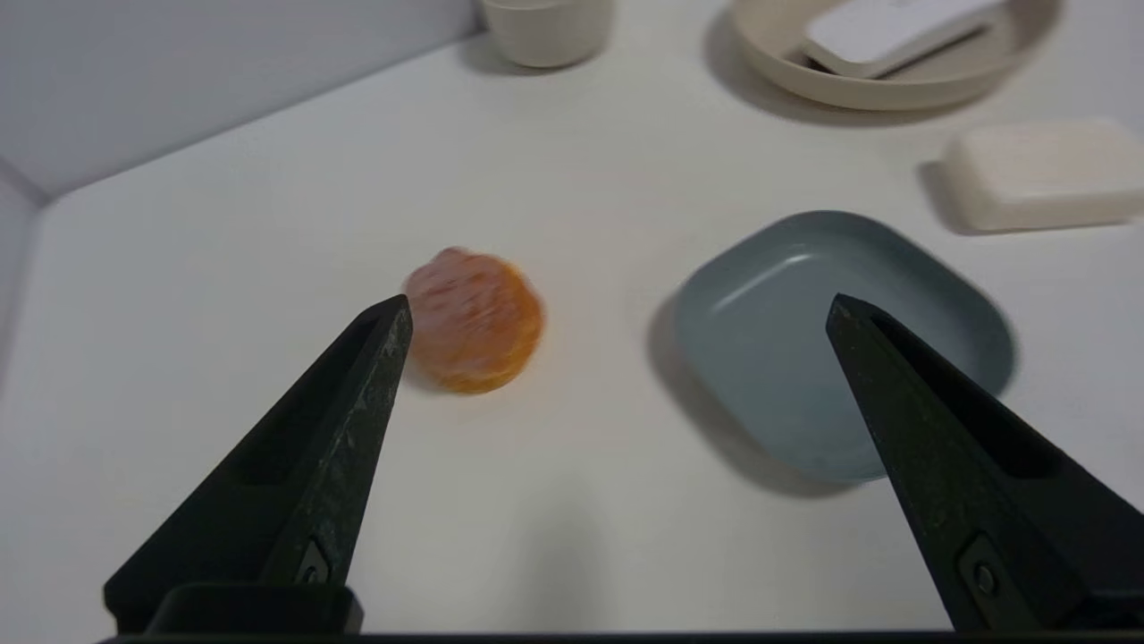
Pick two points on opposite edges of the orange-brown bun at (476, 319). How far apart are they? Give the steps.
True size ~ 7.4 cm
Edge pixels: (469, 251), (484, 393)
Apparent size = sqrt((484 - 469)**2 + (393 - 251)**2) = 143 px
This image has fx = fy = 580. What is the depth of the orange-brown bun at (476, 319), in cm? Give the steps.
Depth = focal length * true size / apparent size = 580 * 7.4 / 143 = 30.0 cm
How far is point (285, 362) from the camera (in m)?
0.342
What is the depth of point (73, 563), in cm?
29.5
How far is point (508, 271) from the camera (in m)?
0.298
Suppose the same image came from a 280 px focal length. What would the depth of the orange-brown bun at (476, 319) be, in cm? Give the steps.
Depth = focal length * true size / apparent size = 280 * 7.4 / 143 = 14.5 cm
